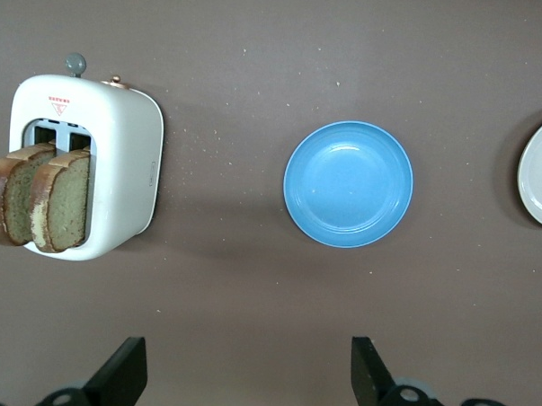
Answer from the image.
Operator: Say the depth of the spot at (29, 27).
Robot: 0.533 metres
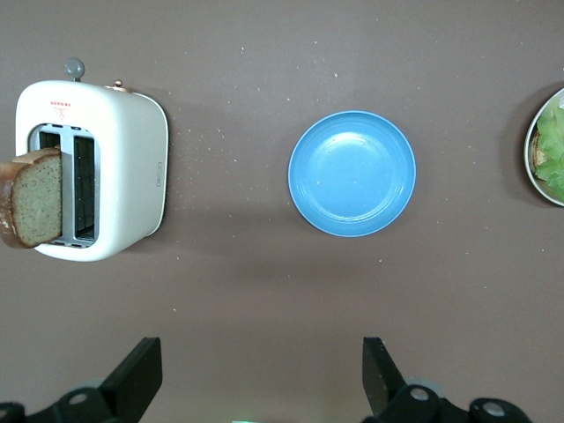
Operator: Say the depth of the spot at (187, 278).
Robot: 0.610 metres
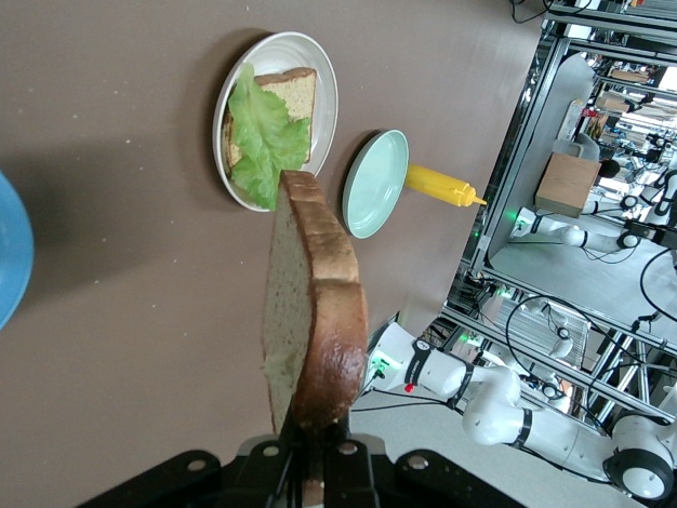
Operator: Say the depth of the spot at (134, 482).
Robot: 0.102 metres
